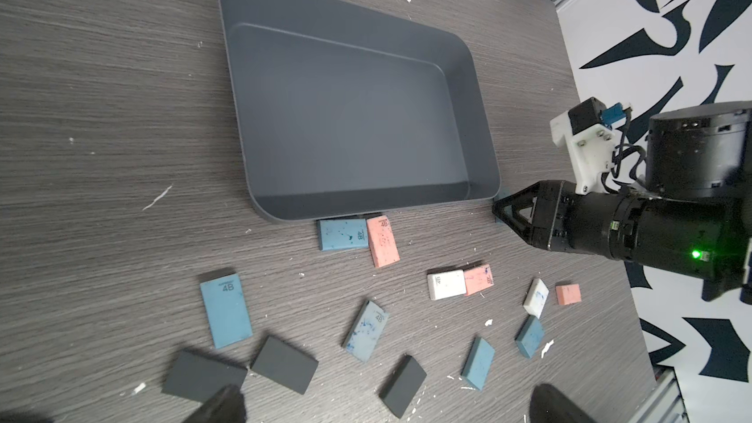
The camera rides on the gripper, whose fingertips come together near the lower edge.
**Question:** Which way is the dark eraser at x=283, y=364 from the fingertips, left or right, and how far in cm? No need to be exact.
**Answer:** 7 to the left

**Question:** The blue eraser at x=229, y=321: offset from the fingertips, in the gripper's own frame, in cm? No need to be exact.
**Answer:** 11 to the left, 6 down and 10 forward

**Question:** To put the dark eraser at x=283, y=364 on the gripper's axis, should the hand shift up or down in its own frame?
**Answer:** down

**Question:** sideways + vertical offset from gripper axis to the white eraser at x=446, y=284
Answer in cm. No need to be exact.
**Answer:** 7 to the right and 10 down

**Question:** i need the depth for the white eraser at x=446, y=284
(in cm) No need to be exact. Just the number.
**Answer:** 32

